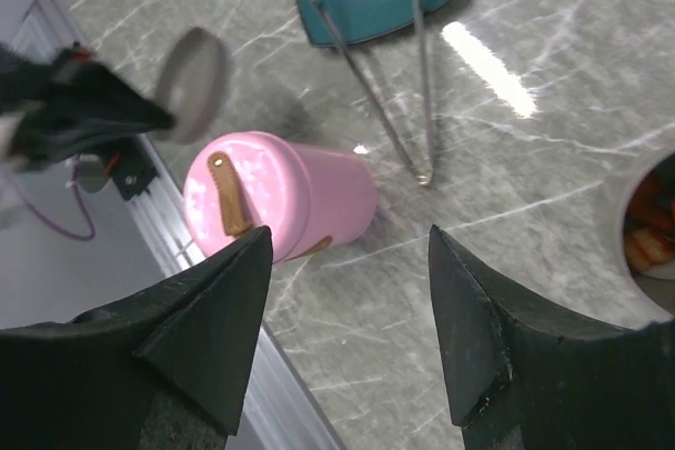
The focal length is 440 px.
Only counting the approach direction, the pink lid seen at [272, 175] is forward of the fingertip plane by 12.7 centimeters.
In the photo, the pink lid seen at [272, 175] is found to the left of the gripper.
